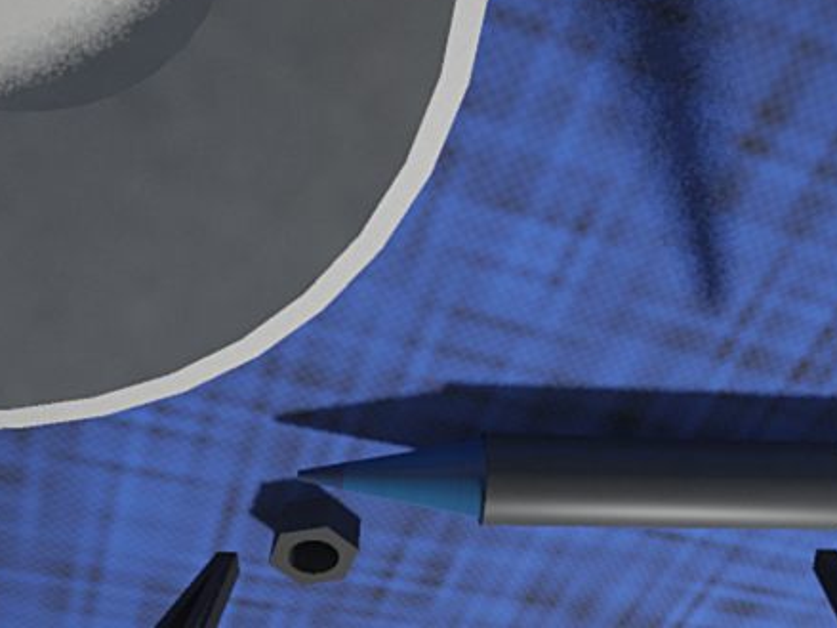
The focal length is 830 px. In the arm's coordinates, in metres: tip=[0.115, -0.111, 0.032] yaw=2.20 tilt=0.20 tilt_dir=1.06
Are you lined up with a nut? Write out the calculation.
Nut: pixel (315, 554)
Where the gripper would land: (515, 487)
Gap right in the picture: about -0.041 m
Gap up in the picture: about -0.029 m
Picture right, in the arm's axes = (cos(yaw), sin(yaw)) = (cos(2.20), sin(2.20)) = (-0.589, 0.808)
Picture up, in the arm's axes = (-sin(yaw), cos(yaw)) = (-0.808, -0.589)
Move = gap right * picture right + gap up * picture up = -0.041 * (-0.589, 0.808) + (-0.029) * (-0.808, -0.589) = (0.048, -0.016) m
Target = tip + move = (0.115, -0.111) + (0.048, -0.016) = (0.163, -0.127) m
Distance to move = sqrt(0.048^2 + (-0.016)^2) = 0.051 m
Lined up (within 0.02 m)? 0.051 >= 0.02, so no
